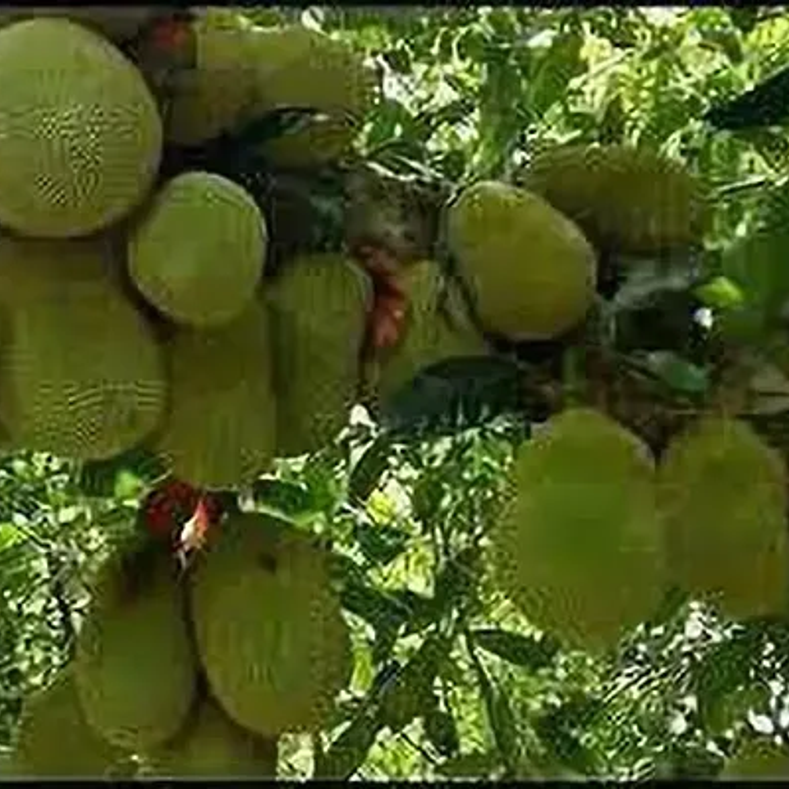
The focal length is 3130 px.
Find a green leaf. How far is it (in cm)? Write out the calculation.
Position in the image: (515, 647)
Endpoints: (470, 634), (553, 657)
Span in pixels = sqrt((553 - 470)^2 + (657 - 634)^2) = 86 px
Real span ≈ 12.8 cm
Distance = focal length * real span / span in pixels = 3130 * 12.8 / 86 = 465.9 cm
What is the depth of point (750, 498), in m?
3.773
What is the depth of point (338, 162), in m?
4.066
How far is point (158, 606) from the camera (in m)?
3.924
